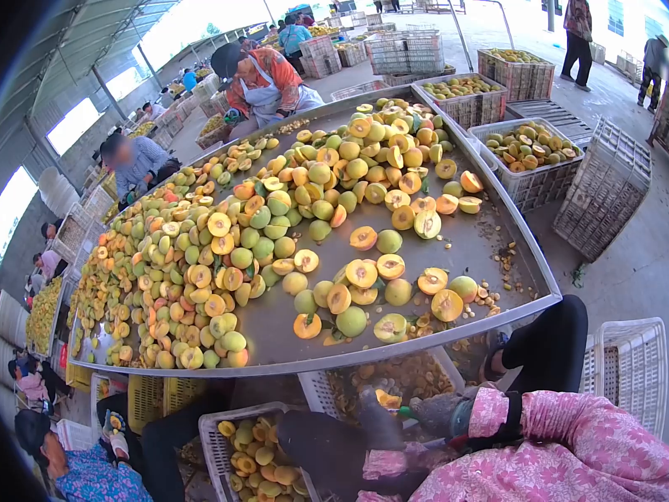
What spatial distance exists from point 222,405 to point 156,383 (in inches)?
15.07

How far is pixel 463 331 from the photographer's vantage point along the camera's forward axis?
403 mm

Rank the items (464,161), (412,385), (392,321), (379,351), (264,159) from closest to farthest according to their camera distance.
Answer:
(379,351)
(392,321)
(412,385)
(464,161)
(264,159)

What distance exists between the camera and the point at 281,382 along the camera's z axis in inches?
35.56

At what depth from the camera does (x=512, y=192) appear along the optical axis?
32.19 inches

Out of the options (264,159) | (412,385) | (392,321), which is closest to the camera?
(392,321)

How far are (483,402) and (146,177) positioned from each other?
6.492 ft

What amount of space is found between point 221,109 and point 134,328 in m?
1.68

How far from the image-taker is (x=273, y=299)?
2.105 feet

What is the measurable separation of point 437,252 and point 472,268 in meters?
0.09

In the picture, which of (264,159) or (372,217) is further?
(264,159)

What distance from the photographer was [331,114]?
1.06 metres

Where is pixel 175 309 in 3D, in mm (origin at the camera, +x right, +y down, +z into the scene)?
(-471, 165, 636)

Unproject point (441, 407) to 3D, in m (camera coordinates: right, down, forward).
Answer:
(0.160, 0.242, 0.319)

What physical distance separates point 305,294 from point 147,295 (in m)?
0.58

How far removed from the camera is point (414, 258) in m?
0.57

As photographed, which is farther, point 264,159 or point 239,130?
point 239,130

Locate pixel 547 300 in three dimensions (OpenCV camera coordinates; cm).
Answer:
(40.9, 9.3, 36.5)

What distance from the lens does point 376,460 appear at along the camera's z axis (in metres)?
0.30

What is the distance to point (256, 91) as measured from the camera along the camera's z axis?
119.7 cm

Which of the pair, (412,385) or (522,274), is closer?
(522,274)

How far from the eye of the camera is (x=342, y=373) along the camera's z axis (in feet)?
2.45

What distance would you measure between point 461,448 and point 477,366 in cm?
48.4
